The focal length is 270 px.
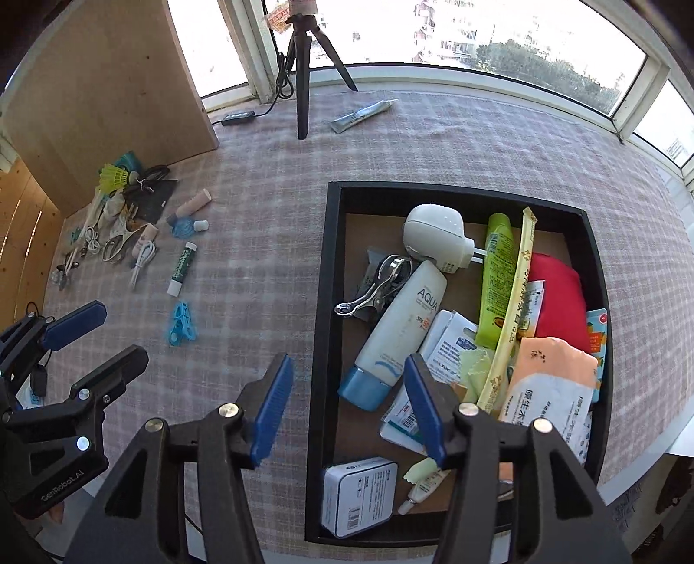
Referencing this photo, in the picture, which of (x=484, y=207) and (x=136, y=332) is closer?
(x=484, y=207)

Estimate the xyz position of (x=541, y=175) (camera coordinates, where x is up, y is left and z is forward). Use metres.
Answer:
(0.174, -0.294, 0.300)

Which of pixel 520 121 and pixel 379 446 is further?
pixel 520 121

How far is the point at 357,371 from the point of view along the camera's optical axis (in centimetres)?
21.3

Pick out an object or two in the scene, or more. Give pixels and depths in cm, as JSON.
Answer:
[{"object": "blue clip", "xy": [182, 330], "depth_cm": 26.1}, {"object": "sunscreen tube", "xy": [398, 330], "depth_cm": 21.9}, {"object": "tissue pack", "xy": [546, 382], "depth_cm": 13.8}, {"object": "black tray", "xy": [321, 304], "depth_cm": 21.9}, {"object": "red pouch", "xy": [554, 300], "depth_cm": 20.2}, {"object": "white plug", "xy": [435, 237], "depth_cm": 22.2}]

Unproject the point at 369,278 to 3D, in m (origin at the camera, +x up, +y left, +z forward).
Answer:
(0.010, -0.021, 0.260)

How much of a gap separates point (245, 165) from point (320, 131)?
12.1 cm

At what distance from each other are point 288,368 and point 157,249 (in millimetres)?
329

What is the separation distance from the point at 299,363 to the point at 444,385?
0.612ft

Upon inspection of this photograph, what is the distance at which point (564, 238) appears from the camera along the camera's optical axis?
26.6 cm

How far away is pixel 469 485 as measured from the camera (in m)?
0.046

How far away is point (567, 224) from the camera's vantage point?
250mm

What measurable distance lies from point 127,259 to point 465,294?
1.556 feet

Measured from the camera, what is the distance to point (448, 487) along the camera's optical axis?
201 mm

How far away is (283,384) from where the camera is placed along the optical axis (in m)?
0.104

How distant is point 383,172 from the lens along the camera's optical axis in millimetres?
312

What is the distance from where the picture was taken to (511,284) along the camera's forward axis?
22.7 cm

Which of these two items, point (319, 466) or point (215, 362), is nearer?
point (319, 466)
